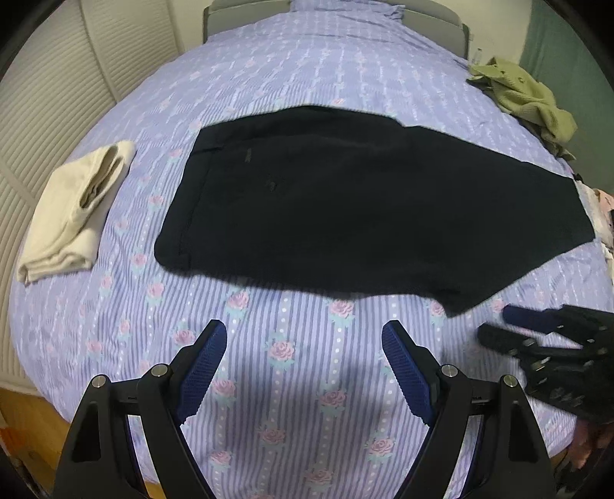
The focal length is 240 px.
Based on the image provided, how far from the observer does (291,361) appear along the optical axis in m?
0.191

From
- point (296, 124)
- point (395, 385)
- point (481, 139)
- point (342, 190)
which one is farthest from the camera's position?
point (481, 139)

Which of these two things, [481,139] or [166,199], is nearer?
[166,199]

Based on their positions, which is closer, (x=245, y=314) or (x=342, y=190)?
(x=245, y=314)

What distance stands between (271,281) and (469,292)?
0.639ft

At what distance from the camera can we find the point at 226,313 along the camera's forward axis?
20.9 centimetres

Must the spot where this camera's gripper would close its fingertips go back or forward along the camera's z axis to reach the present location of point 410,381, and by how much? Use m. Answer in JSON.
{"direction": "back", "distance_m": 0.052}

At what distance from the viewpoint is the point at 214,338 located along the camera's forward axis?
0.100 meters

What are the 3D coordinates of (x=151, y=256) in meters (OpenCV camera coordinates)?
(-0.179, -0.005, 0.236)

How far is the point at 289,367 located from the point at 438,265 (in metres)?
0.168

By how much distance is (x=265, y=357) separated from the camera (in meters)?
0.193

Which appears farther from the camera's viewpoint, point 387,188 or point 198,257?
point 387,188

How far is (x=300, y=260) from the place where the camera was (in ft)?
0.693

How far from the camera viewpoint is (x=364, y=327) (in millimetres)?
195

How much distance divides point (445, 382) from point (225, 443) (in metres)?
0.199

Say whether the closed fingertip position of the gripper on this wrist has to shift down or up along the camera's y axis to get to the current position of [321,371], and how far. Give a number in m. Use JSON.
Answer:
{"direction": "down", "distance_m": 0.059}

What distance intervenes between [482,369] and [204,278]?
304 millimetres

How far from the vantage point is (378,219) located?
223 mm

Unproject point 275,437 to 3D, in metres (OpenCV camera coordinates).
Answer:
(-0.026, 0.155, 0.166)

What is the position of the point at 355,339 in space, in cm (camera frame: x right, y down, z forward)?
(4.4, 6.7, 19.3)

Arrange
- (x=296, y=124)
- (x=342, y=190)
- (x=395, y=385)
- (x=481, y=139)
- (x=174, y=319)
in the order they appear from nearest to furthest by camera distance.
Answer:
(x=395, y=385) → (x=174, y=319) → (x=342, y=190) → (x=296, y=124) → (x=481, y=139)

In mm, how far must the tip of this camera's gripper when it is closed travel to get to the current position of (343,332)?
79

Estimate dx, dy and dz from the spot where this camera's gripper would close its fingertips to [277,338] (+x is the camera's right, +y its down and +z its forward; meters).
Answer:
(-0.023, 0.033, 0.069)

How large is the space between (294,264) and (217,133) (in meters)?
0.226

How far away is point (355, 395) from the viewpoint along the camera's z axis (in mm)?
174

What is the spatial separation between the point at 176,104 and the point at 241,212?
0.400m

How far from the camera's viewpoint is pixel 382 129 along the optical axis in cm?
28.2
